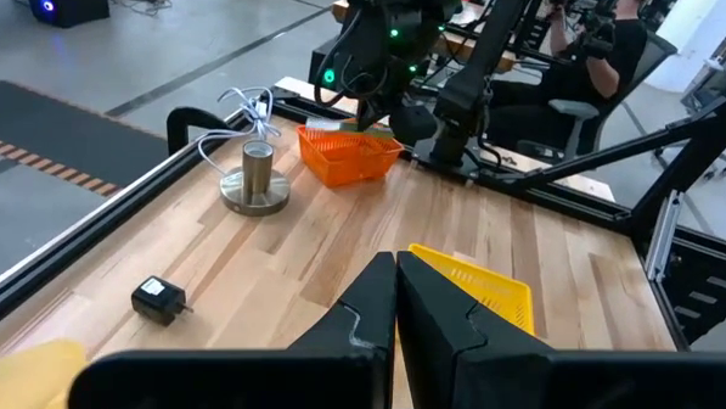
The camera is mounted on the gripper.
which is deeper the surface at (x=134, y=173) or the surface at (x=151, y=359)
Reply in plain English.
Answer: The surface at (x=134, y=173) is further away.
Range to the surface at (x=720, y=34)? Reply in plain English.
Answer: Depth: 3.78 metres.
What's the distance to the surface at (x=432, y=196) from the camera position? Reply in plain English.
Answer: I'd say 0.70 metres.
From the camera, how far is the surface at (x=96, y=158)? Reply in plain English.
Answer: It's roughly 1.82 metres from the lens.
depth from camera for the surface at (x=0, y=37)
Reply in plain English.
Answer: 2.50 metres, roughly.
